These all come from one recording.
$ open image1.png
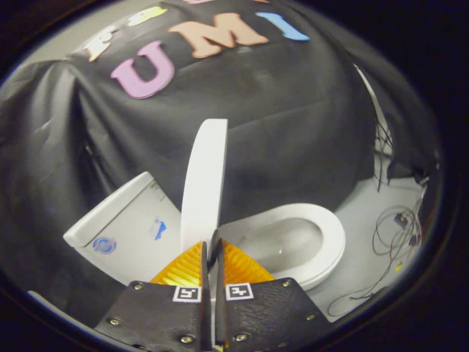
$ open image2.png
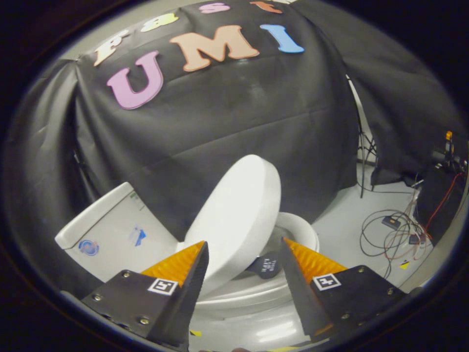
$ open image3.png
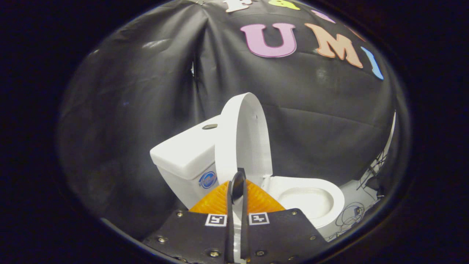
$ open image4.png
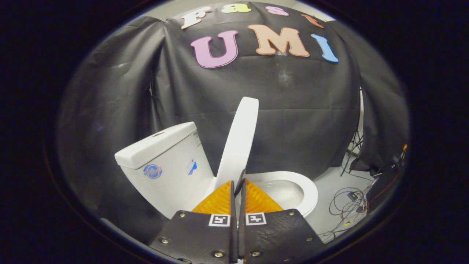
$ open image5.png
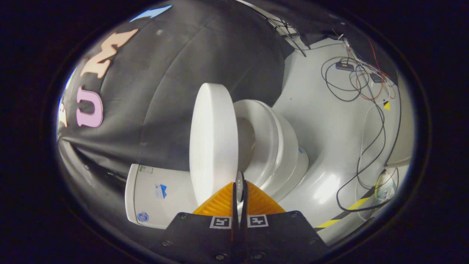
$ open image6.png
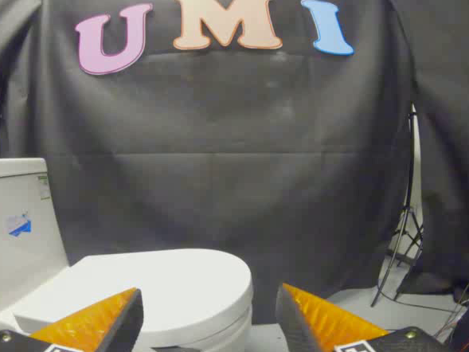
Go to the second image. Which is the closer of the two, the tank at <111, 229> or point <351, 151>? tank at <111, 229>
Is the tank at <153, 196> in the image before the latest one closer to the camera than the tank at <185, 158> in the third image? nope
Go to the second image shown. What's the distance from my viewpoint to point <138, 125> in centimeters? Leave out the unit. 62.3
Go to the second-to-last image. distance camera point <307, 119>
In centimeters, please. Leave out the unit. 56.3
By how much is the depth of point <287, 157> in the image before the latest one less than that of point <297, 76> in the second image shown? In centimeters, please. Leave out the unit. 36.3
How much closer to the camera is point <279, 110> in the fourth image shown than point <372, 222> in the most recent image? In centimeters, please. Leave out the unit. 24.8
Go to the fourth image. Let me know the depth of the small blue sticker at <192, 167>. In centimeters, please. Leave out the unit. 39.0
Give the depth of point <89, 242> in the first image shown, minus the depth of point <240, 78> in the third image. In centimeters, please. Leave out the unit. -43.0
